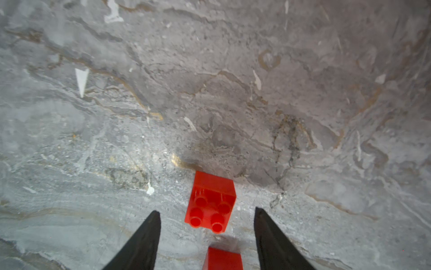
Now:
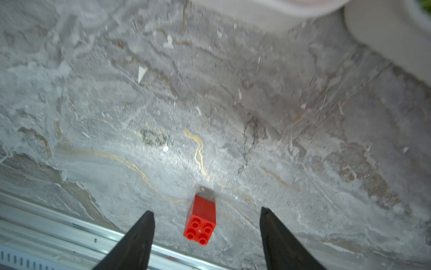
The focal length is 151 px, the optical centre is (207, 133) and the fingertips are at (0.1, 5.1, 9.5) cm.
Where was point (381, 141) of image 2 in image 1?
out of view
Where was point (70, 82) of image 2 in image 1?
out of view
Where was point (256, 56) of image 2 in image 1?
[279, 1]
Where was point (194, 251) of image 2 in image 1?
out of view
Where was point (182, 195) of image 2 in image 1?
[190, 250]
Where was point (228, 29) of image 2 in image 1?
out of view
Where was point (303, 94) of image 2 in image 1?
[380, 56]
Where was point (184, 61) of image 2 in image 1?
[148, 41]
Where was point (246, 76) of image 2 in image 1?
[265, 44]
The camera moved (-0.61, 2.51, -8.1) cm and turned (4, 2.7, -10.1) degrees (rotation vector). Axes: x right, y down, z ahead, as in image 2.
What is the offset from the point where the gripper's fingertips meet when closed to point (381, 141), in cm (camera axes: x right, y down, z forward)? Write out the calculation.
Match in image 1: out of view, so can't triangulate
Depth ≈ 19.1 cm
Right of the camera ≈ 22.2 cm
Down from the camera ≈ 0.9 cm
Offset = (right, down, depth) - fingertips = (22.2, 0.9, 19.1) - (0.1, 5.1, 9.5) = (22.1, -4.2, 9.6) cm
Is that point where the fingertips would close? no
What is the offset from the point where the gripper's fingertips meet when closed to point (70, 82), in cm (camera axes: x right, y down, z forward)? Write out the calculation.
Match in image 1: out of view, so can't triangulate
Depth ≈ 19.4 cm
Right of the camera ≈ -17.6 cm
Down from the camera ≈ -6.1 cm
Offset = (right, down, depth) - fingertips = (-17.6, -6.1, 19.4) - (0.1, 5.1, 9.5) = (-17.7, -11.2, 9.9) cm
Is that point where the fingertips would close? no
